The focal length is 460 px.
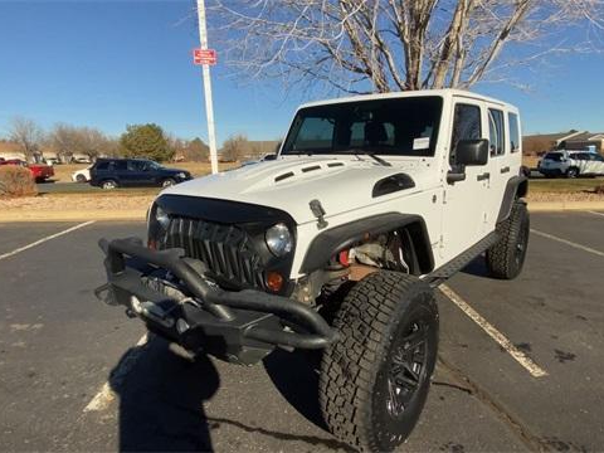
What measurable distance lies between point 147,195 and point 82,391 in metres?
11.3

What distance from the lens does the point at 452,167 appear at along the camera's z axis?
3.58 m

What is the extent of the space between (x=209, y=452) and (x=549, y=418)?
201cm

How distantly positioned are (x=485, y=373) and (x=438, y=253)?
92 cm

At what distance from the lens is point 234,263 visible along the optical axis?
249 centimetres

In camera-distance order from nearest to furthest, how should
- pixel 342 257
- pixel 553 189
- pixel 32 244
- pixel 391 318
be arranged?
pixel 391 318 < pixel 342 257 < pixel 32 244 < pixel 553 189

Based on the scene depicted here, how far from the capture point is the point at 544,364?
11.0ft

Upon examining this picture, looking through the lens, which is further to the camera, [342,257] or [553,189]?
[553,189]

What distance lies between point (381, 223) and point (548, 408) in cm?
159

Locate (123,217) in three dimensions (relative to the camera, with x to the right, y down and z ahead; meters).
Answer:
(-4.08, -0.22, 10.88)

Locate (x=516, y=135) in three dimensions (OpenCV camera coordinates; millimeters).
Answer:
(2712, -1153, 5680)

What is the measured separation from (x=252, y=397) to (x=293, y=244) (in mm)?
1310

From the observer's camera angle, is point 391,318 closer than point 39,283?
Yes

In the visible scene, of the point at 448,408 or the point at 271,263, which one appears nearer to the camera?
the point at 271,263

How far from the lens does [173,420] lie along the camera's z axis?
9.29 ft

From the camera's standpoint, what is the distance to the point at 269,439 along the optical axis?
104 inches

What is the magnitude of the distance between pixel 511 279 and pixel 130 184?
20658mm

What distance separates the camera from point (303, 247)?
2.35m

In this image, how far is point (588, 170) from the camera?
2636 cm

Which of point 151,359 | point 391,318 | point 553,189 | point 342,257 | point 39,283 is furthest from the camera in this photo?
point 553,189

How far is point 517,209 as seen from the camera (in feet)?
17.7

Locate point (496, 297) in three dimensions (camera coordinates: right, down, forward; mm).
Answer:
(2083, 761, 4825)

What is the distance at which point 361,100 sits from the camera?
13.1ft
